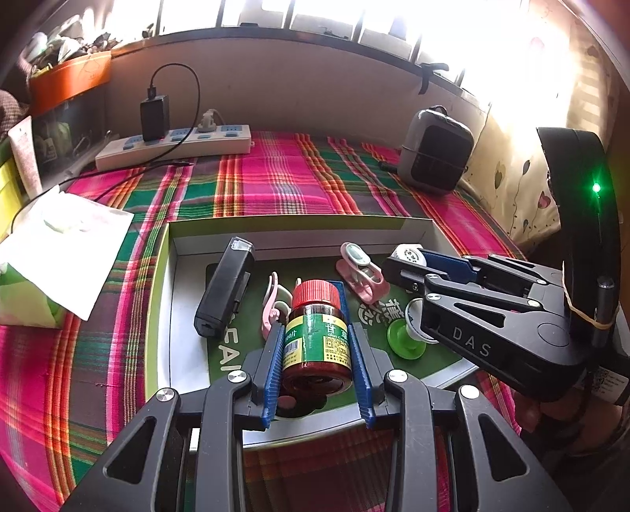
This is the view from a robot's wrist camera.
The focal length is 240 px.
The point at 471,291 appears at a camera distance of 0.10 m.
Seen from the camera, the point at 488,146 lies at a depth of 0.46 m.
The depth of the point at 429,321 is 0.10 m.
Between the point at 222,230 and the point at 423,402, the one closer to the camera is the point at 423,402.
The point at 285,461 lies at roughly 0.10 m from the camera.
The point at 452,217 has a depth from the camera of 0.33 m.
